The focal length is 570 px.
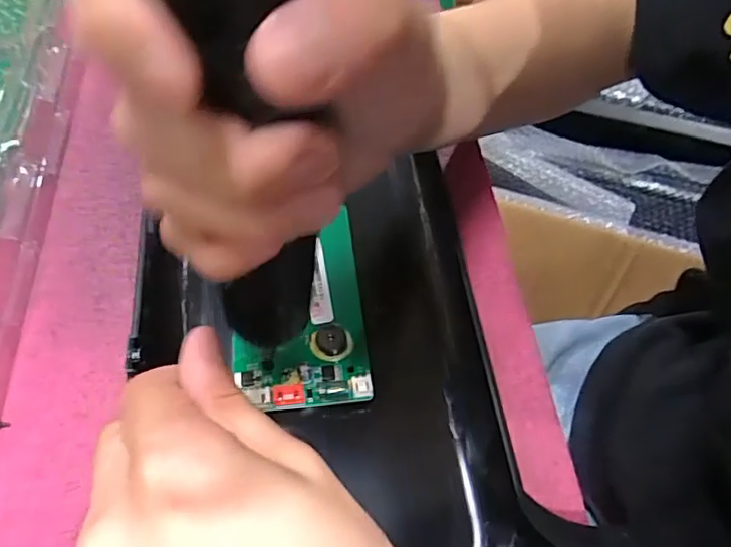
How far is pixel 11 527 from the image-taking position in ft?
0.69

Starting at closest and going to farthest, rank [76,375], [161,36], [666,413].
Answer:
[161,36] → [76,375] → [666,413]

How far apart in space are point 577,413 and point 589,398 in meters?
0.01

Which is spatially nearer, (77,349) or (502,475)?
(502,475)

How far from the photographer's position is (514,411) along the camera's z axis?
249 millimetres

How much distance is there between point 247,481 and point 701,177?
86.0 cm

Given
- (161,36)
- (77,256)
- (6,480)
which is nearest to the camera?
(161,36)

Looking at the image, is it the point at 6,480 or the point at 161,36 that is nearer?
the point at 161,36

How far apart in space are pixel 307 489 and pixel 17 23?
397 mm

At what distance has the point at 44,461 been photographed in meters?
0.23

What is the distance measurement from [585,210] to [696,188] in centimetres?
19.1

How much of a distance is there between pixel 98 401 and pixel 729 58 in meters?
0.33

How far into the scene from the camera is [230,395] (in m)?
0.17

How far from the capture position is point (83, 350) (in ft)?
0.85

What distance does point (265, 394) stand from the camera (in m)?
0.24

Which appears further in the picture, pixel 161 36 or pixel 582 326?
pixel 582 326

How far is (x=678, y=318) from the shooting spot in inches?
18.30

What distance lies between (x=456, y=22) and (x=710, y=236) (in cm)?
23.2

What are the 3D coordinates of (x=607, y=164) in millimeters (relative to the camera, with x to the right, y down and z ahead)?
(326, -146, 853)

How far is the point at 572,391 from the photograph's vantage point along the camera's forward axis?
0.49 meters

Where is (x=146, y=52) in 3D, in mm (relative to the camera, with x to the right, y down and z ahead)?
(-41, -41, 106)

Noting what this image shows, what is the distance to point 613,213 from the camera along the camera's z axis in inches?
30.06

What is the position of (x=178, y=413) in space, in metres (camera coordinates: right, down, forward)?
(-0.047, 0.035, 0.138)
